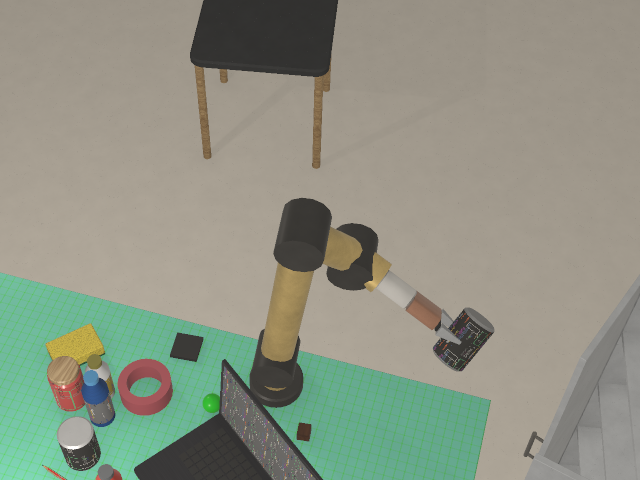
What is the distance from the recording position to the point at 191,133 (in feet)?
11.842

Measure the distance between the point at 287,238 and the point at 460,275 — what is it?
1.575m

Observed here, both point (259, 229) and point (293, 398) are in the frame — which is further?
point (259, 229)

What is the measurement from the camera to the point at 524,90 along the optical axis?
3.783 m

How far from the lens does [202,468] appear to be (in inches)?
83.97

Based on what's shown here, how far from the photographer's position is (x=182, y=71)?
149.64 inches

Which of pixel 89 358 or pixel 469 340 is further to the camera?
pixel 89 358

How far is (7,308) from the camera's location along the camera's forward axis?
2.378 m

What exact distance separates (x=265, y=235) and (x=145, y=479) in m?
1.339

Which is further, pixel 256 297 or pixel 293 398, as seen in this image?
pixel 256 297

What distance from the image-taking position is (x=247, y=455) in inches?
84.79

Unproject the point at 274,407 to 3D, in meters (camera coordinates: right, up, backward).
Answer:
(-0.100, -0.367, -2.232)

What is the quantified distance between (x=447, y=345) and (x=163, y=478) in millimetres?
656

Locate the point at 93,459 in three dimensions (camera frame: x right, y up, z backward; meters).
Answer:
(-0.471, -0.456, -2.119)

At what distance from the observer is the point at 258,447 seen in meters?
2.102

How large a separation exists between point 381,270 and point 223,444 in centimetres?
53.2

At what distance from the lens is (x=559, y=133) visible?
143.82 inches

